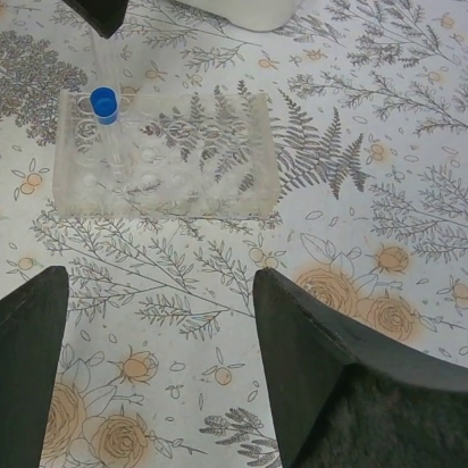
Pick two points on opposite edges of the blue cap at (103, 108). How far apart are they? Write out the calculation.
Physical size ≈ 1.8 cm
Edge pixels: (103, 88), (103, 124)
Size in pixels = 124 - 88 = 36 px
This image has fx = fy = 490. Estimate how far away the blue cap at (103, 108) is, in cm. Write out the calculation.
Depth = focal length · physical size / size in pixels = 490 · 1.8 / 36 = 24.5 cm
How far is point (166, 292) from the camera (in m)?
0.292
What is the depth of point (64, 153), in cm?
32.8
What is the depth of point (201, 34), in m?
0.388
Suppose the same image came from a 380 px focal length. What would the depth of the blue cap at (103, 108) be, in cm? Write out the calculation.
Depth = focal length · physical size / size in pixels = 380 · 1.8 / 36 = 19.0 cm
